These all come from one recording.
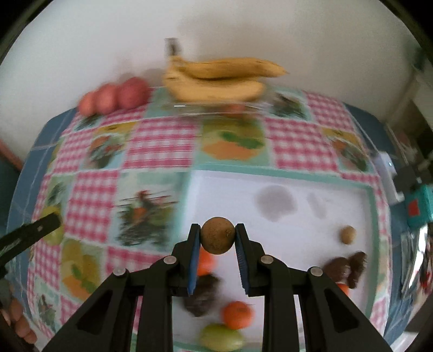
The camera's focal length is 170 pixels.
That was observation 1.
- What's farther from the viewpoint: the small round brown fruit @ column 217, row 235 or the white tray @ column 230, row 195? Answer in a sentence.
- In terms of distance to the camera, between the small round brown fruit @ column 217, row 235 and the white tray @ column 230, row 195 the larger belongs to the white tray.
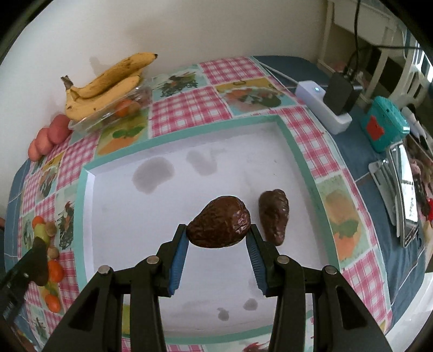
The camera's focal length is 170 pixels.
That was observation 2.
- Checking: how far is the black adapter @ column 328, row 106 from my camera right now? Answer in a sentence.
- The black adapter @ column 328, row 106 lies at roughly 20.4 cm from the camera.
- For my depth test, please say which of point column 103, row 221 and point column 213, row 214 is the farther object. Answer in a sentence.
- Measured from the camera, the farther of point column 103, row 221 and point column 213, row 214 is point column 103, row 221.
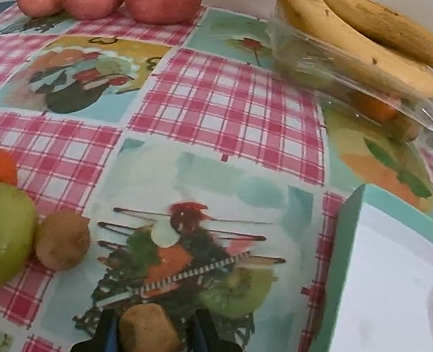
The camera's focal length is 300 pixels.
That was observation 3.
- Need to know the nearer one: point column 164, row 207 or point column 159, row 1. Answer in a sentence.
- Of the two, point column 164, row 207 and point column 159, row 1, the one nearest the camera is point column 164, row 207.
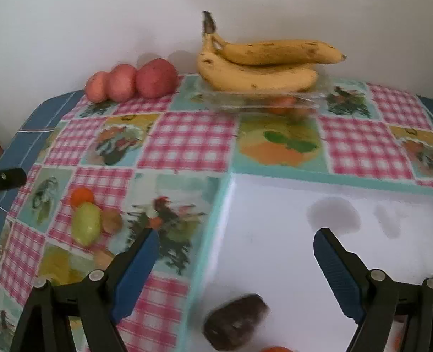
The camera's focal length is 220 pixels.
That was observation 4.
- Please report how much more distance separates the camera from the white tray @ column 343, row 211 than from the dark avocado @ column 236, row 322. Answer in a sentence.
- Relative to the camera, the white tray @ column 343, row 211 is deeper than the dark avocado @ column 236, row 322 by 5.8 cm.
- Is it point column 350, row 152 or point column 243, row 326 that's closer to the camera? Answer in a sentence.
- Comparing point column 350, row 152 and point column 243, row 326, the smaller distance from the camera belongs to point column 243, row 326.
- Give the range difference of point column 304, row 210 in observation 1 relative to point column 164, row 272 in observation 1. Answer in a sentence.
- Relative to the camera, point column 304, row 210 in observation 1 is deeper than point column 164, row 272 in observation 1 by 14.4 cm.
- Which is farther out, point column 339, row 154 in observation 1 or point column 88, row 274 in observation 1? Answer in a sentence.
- As for point column 339, row 154 in observation 1 and point column 88, row 274 in observation 1, the farther away is point column 339, row 154 in observation 1.
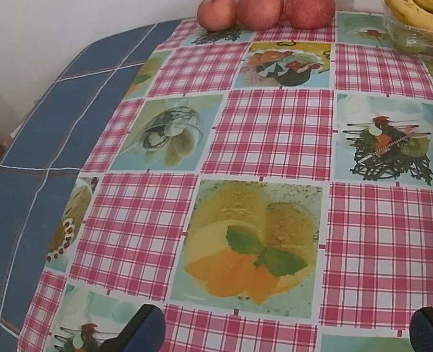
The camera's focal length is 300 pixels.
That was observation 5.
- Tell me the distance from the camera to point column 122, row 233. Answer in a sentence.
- The estimated depth of point column 122, row 233 from the camera is 28.3 cm.
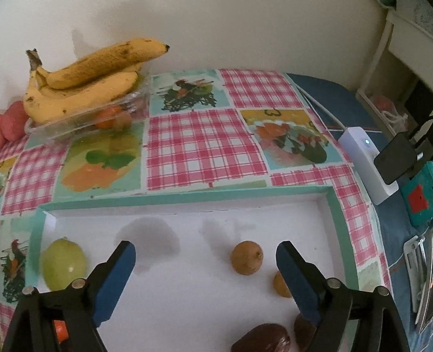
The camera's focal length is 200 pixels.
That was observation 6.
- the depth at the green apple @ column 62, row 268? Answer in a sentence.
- The z-distance from the camera to the green apple @ column 62, row 268 is 10.4 cm.
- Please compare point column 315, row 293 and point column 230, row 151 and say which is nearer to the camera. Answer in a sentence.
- When point column 315, row 293 and point column 230, row 151 are compared by distance to the camera, the closer is point column 315, row 293.
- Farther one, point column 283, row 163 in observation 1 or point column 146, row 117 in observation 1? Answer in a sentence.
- Comparing point column 283, row 163 in observation 1 with point column 146, row 117 in observation 1, the object at greater depth is point column 146, row 117 in observation 1.
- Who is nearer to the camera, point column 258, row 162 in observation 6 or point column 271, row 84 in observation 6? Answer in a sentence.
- Of point column 258, row 162 in observation 6 and point column 271, row 84 in observation 6, the lower depth value goes to point column 258, row 162 in observation 6.
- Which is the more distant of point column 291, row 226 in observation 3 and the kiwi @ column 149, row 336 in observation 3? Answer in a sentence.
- Between point column 291, row 226 in observation 3 and the kiwi @ column 149, row 336 in observation 3, the greater distance from the camera belongs to point column 291, row 226 in observation 3.
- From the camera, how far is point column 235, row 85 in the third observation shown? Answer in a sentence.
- Seen from the camera, point column 235, row 85 in the third observation shown lies at a depth of 22.4 cm.
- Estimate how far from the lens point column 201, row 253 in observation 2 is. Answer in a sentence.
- The distance from the camera to point column 201, row 253 in observation 2 comes out to 16.6 cm.
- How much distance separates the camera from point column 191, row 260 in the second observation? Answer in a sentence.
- Point column 191, row 260 in the second observation is at a depth of 16.4 cm.
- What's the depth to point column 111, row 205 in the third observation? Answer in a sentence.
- Point column 111, row 205 in the third observation lies at roughly 14.6 cm from the camera.
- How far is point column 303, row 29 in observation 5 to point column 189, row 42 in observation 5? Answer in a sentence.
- Taking depth into account, point column 303, row 29 in observation 5 and point column 189, row 42 in observation 5 are 18.9 cm apart.
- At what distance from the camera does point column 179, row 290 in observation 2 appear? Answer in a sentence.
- The z-distance from the camera to point column 179, row 290 in observation 2 is 15.2 cm.
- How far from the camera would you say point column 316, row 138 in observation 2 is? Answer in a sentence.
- The distance between the lens and point column 316, row 138 in observation 2 is 20.9 cm.
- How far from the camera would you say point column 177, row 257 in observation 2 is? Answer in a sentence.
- Point column 177, row 257 in observation 2 sits 8.1 cm from the camera.
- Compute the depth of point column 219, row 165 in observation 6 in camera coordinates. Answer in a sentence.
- The distance from the camera to point column 219, row 165 in observation 6 is 20.5 cm.
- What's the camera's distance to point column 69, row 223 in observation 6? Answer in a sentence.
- In camera coordinates, point column 69, row 223 in observation 6 has a depth of 15.5 cm.
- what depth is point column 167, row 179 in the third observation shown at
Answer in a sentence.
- From the look of it, point column 167, row 179 in the third observation shown is 16.0 cm from the camera.
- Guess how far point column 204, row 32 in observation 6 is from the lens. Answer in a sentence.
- The distance from the camera to point column 204, row 32 in observation 6 comes out to 27.8 cm.
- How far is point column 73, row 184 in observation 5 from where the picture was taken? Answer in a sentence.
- The estimated depth of point column 73, row 184 in observation 5 from the camera is 35.0 cm.
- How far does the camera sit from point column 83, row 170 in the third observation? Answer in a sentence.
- Relative to the camera, point column 83, row 170 in the third observation sits at a depth of 15.6 cm.
